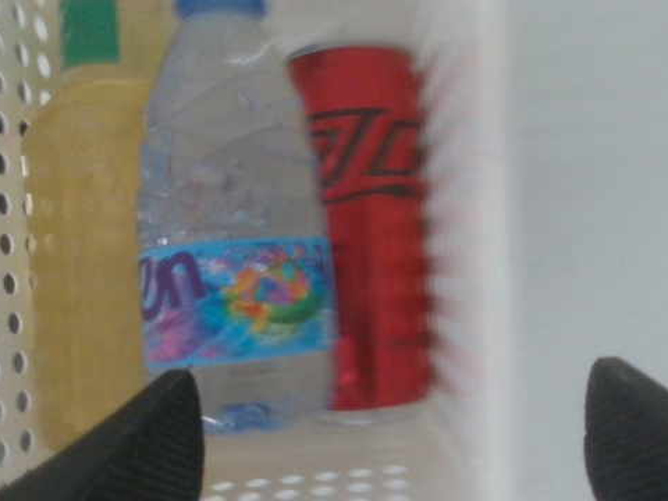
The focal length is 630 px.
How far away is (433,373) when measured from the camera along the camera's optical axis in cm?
29.7

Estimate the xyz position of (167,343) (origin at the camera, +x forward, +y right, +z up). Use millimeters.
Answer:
(207, -53, -30)

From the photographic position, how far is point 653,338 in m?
0.290

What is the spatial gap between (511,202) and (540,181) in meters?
0.017

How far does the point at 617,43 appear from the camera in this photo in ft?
0.960

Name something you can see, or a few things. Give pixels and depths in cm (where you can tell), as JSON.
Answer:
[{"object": "glossy red can", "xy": [369, 223], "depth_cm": 25.5}, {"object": "yellow tea bottle", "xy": [80, 237]}]

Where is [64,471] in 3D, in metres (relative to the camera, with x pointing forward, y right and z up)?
(0.083, -0.034, -0.028)

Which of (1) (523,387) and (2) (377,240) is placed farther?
(1) (523,387)

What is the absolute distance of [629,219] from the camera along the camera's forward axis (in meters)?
0.292

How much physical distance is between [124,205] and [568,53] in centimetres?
21.1

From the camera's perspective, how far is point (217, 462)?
0.996 ft

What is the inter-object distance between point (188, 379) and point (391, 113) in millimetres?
174

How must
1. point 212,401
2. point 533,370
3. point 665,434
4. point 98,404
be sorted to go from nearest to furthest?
point 665,434
point 212,401
point 98,404
point 533,370

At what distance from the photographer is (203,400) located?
205 millimetres

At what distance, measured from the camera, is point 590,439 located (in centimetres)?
11.3

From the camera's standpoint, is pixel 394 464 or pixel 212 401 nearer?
pixel 212 401

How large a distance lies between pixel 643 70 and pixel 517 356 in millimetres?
149

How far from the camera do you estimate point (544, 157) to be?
0.969ft
